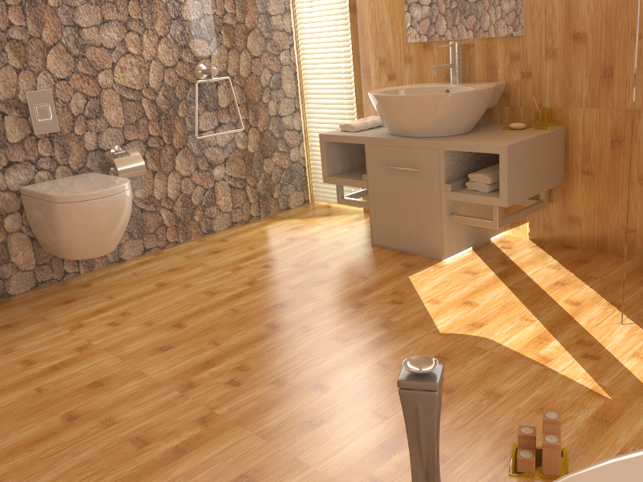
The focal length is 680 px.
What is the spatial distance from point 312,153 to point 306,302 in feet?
5.84

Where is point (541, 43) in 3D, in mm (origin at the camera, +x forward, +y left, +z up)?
(3128, -1007, 902)

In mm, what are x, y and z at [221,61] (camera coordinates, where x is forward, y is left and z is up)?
(3904, 566, 1017)

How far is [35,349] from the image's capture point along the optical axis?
2678 millimetres

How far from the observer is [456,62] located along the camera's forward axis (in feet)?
11.2

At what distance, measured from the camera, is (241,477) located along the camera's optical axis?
1771 millimetres

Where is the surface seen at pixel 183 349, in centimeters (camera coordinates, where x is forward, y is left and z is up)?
(255, 52, -41)

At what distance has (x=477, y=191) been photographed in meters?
3.07

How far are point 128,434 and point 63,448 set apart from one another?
183mm

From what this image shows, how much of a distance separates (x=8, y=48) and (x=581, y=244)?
2794 millimetres

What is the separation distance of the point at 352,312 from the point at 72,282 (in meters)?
1.53

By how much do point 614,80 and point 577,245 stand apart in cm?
78

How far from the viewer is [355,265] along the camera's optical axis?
329cm

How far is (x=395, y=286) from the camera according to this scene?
2.98 m

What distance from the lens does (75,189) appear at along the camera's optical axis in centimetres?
305

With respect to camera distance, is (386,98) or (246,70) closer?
(386,98)

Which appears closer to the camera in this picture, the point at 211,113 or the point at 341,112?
the point at 211,113

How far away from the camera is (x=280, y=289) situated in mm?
3075

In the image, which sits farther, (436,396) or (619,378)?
(619,378)

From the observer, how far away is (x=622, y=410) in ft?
6.24

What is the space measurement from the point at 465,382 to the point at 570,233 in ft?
4.73

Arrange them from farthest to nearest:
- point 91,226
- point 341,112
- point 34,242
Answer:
point 341,112 → point 34,242 → point 91,226

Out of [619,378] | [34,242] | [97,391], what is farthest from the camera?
[34,242]
